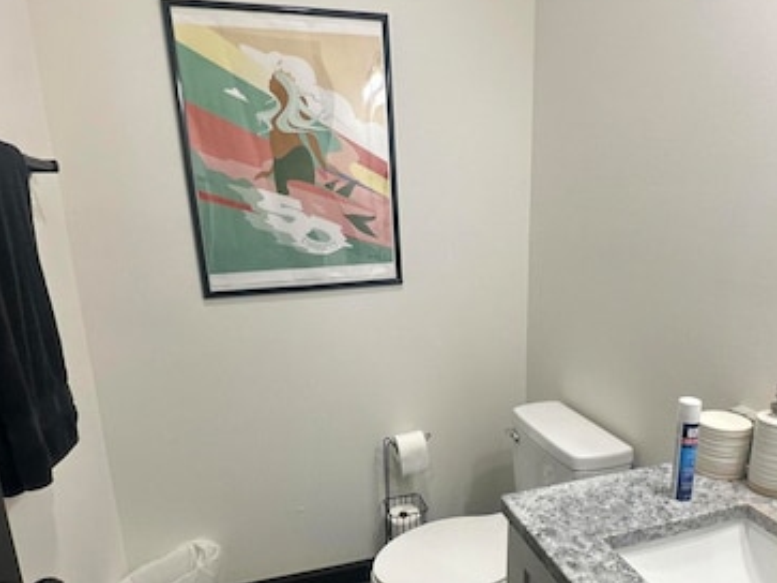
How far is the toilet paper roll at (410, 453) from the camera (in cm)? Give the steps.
Edge pixels: (410, 431), (410, 476)
Actual size ≈ 16.7 cm
Size in the image = 476 − 431 = 45 px
Focal length ≈ 540 px
Depth = focal length × actual size / size in the image = 540 × 16.7 / 45 = 200.4 cm
